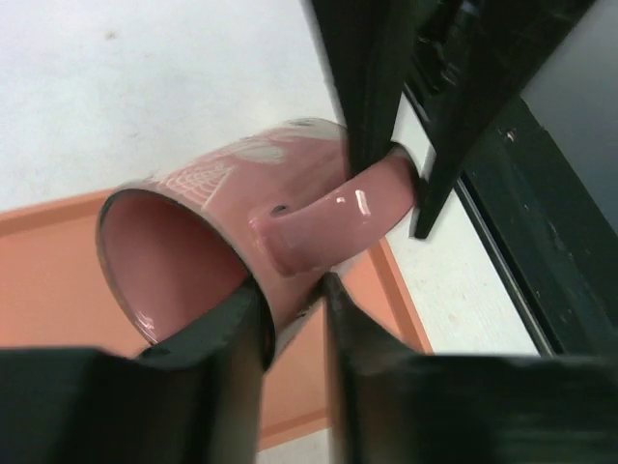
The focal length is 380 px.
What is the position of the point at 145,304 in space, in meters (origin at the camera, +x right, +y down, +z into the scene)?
(-0.067, 0.029, 0.158)

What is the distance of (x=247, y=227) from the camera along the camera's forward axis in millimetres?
115

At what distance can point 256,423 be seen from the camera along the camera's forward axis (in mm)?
117

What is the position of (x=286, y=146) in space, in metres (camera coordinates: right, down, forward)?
(-0.008, -0.035, 0.148)

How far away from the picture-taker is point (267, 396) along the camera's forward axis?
0.296m

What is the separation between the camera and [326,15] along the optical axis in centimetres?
7.9

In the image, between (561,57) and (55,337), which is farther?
(561,57)

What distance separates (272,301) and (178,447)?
0.060m

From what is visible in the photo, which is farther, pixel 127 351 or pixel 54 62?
pixel 54 62

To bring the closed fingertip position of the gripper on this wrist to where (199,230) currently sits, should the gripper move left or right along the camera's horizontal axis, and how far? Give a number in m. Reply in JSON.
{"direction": "left", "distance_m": 0.040}

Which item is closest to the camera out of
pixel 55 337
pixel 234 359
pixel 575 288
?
pixel 234 359

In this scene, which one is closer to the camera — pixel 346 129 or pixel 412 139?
pixel 346 129

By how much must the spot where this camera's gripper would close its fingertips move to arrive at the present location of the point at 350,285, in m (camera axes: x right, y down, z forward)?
(0.044, 0.027, 0.192)

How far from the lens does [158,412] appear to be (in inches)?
1.99

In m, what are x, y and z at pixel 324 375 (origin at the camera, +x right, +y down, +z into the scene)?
(0.015, 0.113, 0.308)

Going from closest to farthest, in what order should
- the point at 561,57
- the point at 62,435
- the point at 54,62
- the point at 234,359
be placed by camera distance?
the point at 62,435 < the point at 234,359 < the point at 54,62 < the point at 561,57

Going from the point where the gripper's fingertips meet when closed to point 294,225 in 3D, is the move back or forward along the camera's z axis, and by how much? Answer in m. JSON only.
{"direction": "back", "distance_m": 0.042}

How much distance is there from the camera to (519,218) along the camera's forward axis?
0.407 meters

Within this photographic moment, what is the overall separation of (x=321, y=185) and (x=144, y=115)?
1.093ft

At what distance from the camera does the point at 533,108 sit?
477 mm

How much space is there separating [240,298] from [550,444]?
9.1cm

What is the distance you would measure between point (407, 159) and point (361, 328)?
5.2cm

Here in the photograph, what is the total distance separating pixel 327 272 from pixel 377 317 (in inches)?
8.32

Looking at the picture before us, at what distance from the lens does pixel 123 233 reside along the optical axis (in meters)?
0.147

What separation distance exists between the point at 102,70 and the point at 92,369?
1.545 feet

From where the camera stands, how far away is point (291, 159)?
0.463 feet

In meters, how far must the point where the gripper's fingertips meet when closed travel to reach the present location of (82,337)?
0.233
